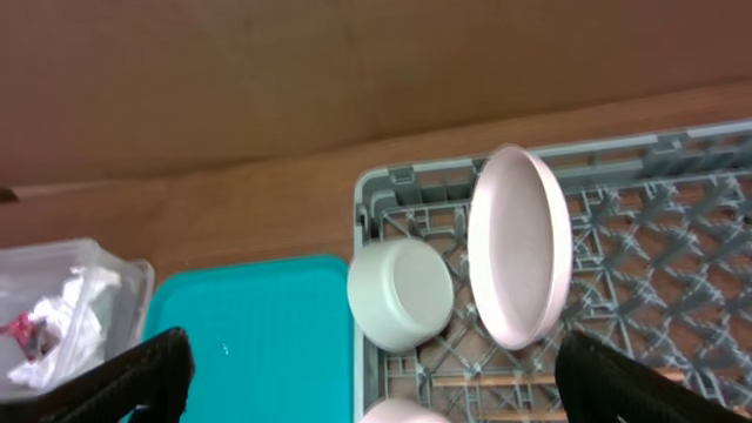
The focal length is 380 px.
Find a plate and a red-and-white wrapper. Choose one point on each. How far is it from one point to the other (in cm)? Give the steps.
Plate: pixel (521, 246), depth ≈ 35.4 cm
Red-and-white wrapper: pixel (25, 333), depth ≈ 51.7 cm
Offset across the image ≈ 62.8 cm
Depth offset = 51.7 - 35.4 = 16.3 cm
Total distance = sqrt(offset across the image^2 + depth offset^2) = sqrt(62.8^2 + 16.3^2) = 64.9 cm
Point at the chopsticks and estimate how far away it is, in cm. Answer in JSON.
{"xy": [494, 378], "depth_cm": 40.2}
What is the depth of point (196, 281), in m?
0.547
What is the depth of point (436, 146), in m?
0.564
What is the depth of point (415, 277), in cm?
37.3
